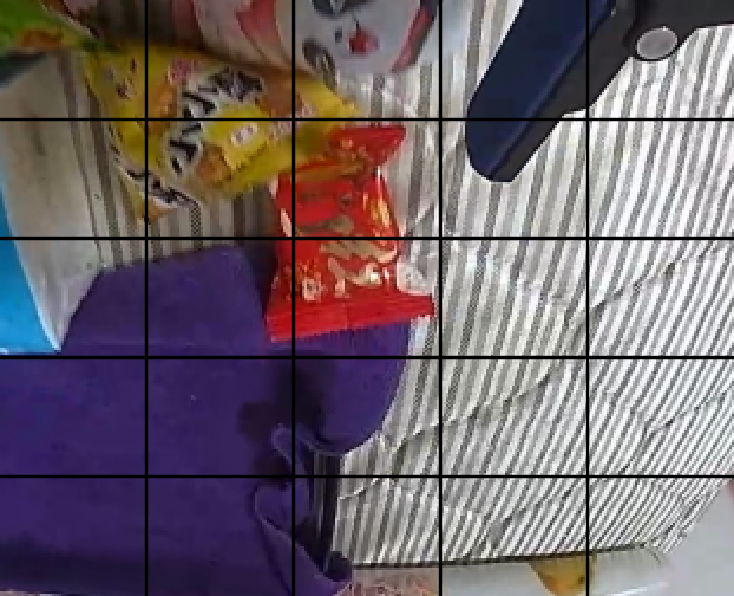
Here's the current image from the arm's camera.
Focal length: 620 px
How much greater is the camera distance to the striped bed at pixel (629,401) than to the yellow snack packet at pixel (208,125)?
Around 15.6 cm.

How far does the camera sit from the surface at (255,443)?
Around 28.0 cm.

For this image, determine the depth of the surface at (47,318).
Around 17.1 cm.

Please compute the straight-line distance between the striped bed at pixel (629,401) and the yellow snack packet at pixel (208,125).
Around 25.5 cm.

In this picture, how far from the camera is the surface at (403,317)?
Around 20.6 cm.

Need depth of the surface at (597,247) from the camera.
Around 24.3 cm.

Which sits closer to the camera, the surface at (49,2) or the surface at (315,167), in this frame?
The surface at (49,2).

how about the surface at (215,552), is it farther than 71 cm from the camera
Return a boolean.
False

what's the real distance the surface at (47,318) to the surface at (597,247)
Around 20.9 cm.

